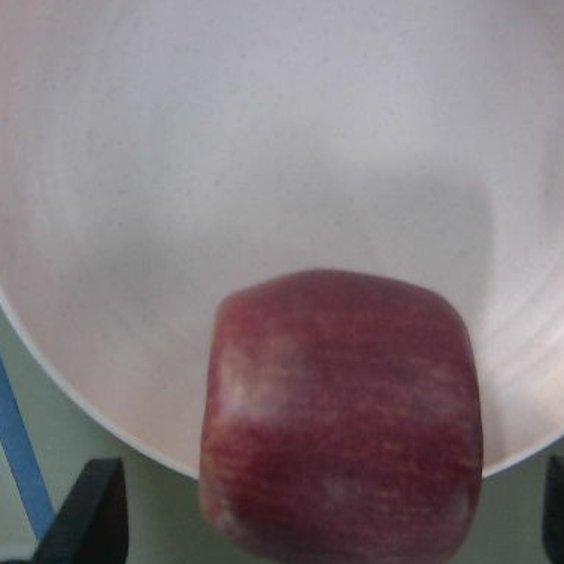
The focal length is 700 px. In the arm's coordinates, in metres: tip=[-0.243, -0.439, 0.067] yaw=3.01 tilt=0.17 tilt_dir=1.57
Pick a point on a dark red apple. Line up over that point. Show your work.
Dark red apple: pixel (339, 469)
Spot straight below the gripper: (333, 472)
Error right in the picture ≈ 0.001 m
Error up in the picture ≈ 0.007 m
Picture right, in the arm's axes = (cos(yaw), sin(yaw)) = (cos(3.01), sin(3.01)) = (-0.991, 0.131)
Picture up, in the arm's axes = (-sin(yaw), cos(yaw)) = (-0.131, -0.991)
Move = error right × picture right + error up × picture up = 0.001 × (-0.991, 0.131) + 0.007 × (-0.131, -0.991) = (-0.002, -0.007) m
New position = tip + move = (-0.243, -0.439) + (-0.002, -0.007) = (-0.245, -0.446) m
Length of the move = √((-0.002)² + (-0.007)²) = 0.007 m
Lined up already (within 0.02 m)? 0.007 < 0.02, so yes
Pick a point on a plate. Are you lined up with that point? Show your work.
Plate: pixel (505, 130)
Spot straight below the gripper: (333, 472)
Error right in the picture ≈ 0.052 m
Error up in the picture ≈ 0.067 m
Picture right, in the arm's axes = (cos(yaw), sin(yaw)) = (cos(3.01), sin(3.01)) = (-0.991, 0.131)
Picture up, in the arm's axes = (-sin(yaw), cos(yaw)) = (-0.131, -0.991)
Move = error right × picture right + error up × picture up = 0.052 × (-0.991, 0.131) + 0.067 × (-0.131, -0.991) = (-0.060, -0.060) m
New position = tip + move = (-0.243, -0.439) + (-0.060, -0.060) = (-0.303, -0.499) m
Length of the move = √((-0.060)² + (-0.060)²) = 0.085 m
Lined up (within 0.02 m)? 0.085 ≥ 0.02, so no
